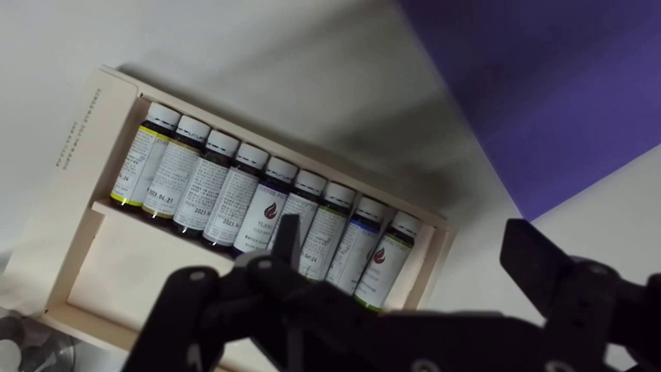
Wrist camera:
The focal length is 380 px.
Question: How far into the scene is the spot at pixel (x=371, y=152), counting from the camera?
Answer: 30.6 cm

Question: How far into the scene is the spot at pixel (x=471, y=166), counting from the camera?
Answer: 31.0 cm

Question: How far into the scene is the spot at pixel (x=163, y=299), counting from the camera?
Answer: 9.7 cm

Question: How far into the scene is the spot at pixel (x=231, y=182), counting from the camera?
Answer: 27.7 cm

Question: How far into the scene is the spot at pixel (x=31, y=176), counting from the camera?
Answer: 29.1 cm

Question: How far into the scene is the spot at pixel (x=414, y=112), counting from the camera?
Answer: 30.8 cm

